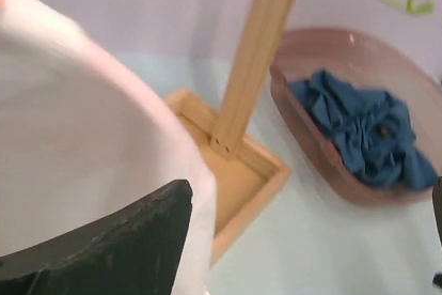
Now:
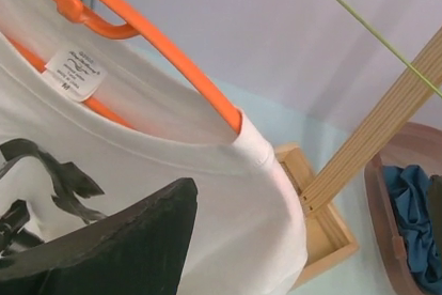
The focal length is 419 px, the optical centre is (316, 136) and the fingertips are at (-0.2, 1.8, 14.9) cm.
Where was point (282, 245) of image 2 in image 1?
[167, 172]
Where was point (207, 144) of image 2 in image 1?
out of view
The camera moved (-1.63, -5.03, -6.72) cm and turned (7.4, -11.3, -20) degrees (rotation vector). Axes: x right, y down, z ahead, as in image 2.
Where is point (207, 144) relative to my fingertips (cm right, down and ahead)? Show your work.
Same point in image 1: out of view, so can't triangulate
Depth ≈ 24.0 cm
Right of the camera = (x - centre x) × depth / focal length = (207 - 316) × 24.0 / 419 = -6.2 cm
Down from the camera = (y - centre y) × depth / focal length = (144 - 136) × 24.0 / 419 = 0.5 cm
From the fingertips = (right, down, depth) - fingertips = (-6.2, 0.5, 24.0) - (-0.2, 1.8, 14.9) = (-6.0, -1.3, 9.1) cm
Would closing now pinch that exact spot? no
